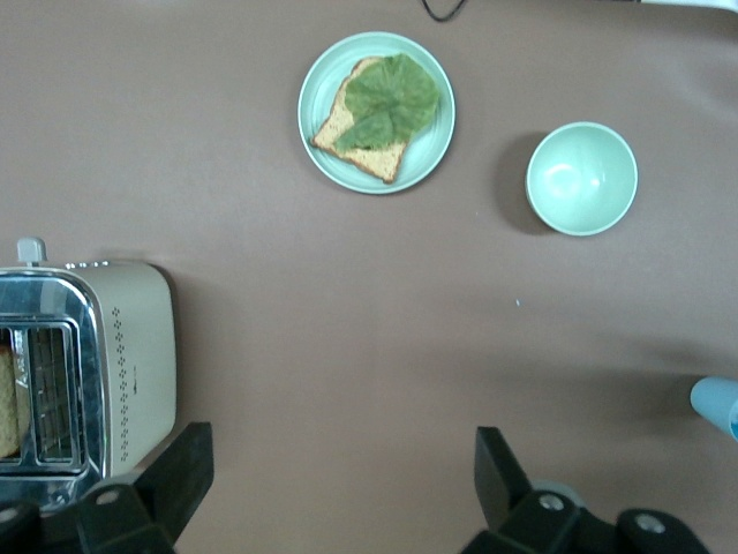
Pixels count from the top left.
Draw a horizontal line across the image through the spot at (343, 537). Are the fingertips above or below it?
Above.
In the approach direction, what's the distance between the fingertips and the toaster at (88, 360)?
0.276 m.
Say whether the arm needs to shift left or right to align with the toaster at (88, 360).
Left.
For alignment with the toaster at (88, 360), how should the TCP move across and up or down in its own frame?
0.274 m to the left / 0.041 m down.
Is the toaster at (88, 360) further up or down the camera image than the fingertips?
Up.
